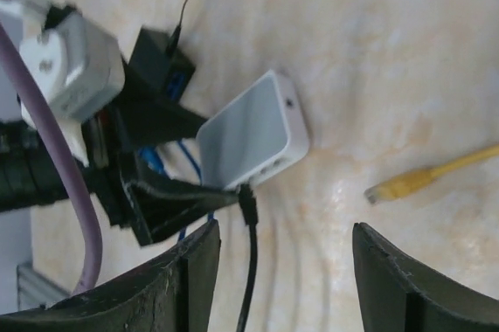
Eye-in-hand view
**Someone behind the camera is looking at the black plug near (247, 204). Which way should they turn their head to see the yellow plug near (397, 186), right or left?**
Right.

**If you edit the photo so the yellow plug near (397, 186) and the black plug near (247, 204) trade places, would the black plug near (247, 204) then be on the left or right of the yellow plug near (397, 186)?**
Right.

